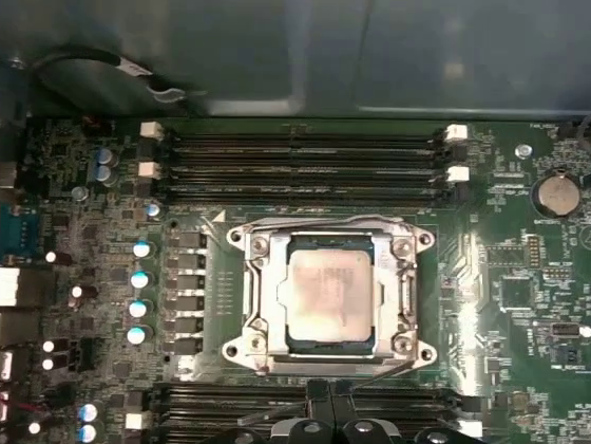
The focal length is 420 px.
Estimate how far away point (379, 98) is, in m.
0.20
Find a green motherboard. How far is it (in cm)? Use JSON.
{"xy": [519, 297], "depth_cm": 20.5}
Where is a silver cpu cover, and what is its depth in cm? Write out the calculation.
Location: (331, 302)
Endpoints: (245, 297), (416, 294)
Size in pixels = sqrt((416 - 245)**2 + (297 - 294)**2) = 171 px
True size ~ 8.2 cm
Distance = focal length * true size / size in pixels = 420 * 8.2 / 171 = 20.1 cm
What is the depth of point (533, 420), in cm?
19.7
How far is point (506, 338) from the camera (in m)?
0.20
